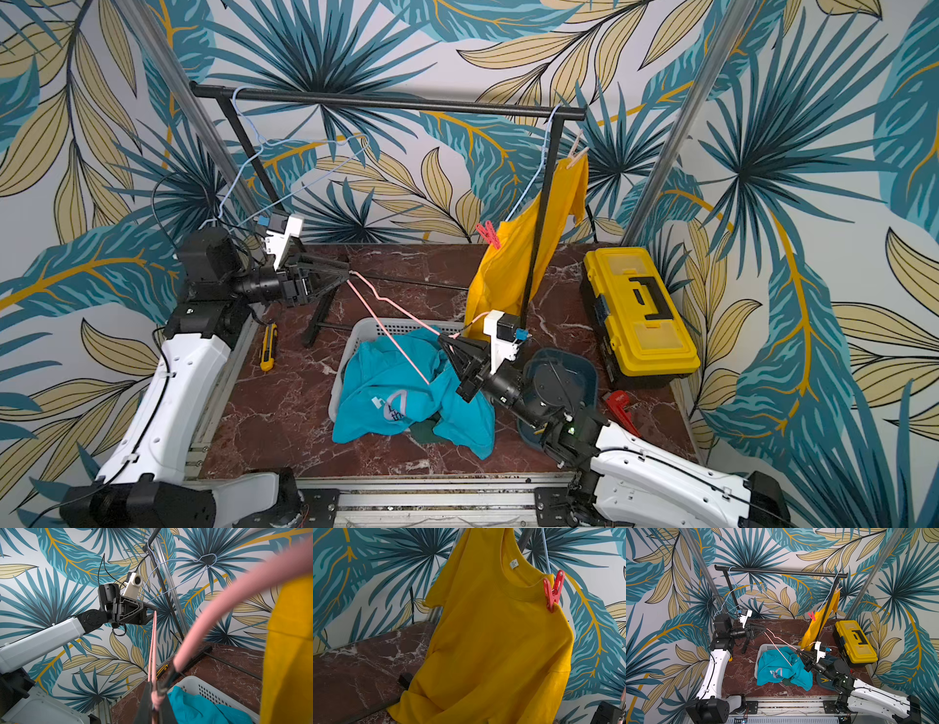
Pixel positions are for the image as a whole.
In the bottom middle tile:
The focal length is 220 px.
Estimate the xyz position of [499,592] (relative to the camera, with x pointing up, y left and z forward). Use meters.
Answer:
(0.055, -0.057, 0.401)

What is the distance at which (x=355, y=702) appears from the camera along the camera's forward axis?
55.1 centimetres

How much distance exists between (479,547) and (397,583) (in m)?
0.391

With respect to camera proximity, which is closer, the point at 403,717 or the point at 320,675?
the point at 403,717

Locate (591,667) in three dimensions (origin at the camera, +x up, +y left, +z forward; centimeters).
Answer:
(-14.4, -46.9, 74.1)

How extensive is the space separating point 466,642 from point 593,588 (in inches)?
20.39

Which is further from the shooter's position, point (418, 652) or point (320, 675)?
point (418, 652)

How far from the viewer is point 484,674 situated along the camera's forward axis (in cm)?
41.2

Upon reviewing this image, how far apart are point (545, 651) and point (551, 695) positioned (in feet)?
0.194

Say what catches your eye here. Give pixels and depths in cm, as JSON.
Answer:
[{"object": "red clothespin", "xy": [552, 590], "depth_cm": 28.9}]

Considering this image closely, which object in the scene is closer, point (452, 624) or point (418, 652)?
point (452, 624)

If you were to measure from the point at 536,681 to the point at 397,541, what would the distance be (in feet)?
1.837

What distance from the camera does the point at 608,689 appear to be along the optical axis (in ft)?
2.377

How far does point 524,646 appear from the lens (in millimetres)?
326

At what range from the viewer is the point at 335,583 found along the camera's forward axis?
0.604 m

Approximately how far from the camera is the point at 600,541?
668 mm

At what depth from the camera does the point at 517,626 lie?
351 millimetres

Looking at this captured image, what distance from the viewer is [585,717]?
787 millimetres
